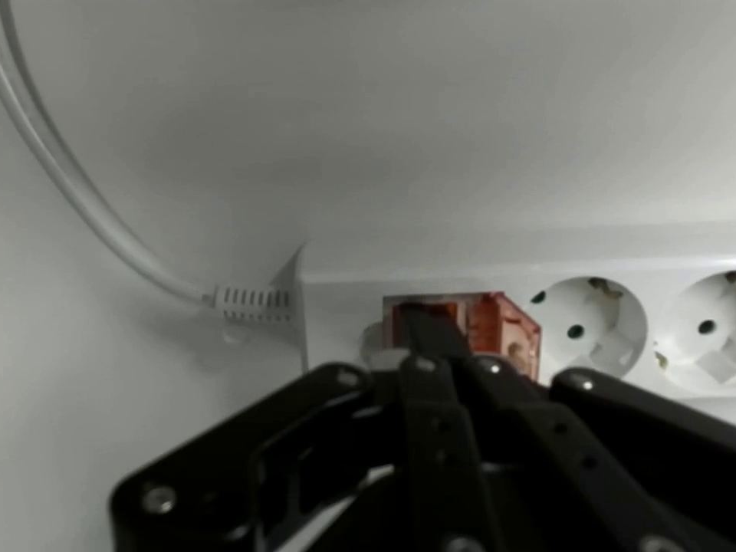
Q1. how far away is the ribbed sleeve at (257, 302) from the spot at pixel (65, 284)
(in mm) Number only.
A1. 80

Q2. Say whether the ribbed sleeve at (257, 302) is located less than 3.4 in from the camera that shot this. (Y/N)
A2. N

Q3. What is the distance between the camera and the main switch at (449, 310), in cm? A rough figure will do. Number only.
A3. 17

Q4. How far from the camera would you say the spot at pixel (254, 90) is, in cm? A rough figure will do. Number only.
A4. 18

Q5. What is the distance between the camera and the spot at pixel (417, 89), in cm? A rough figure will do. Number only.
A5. 19

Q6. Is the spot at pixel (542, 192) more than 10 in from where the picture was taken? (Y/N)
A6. N

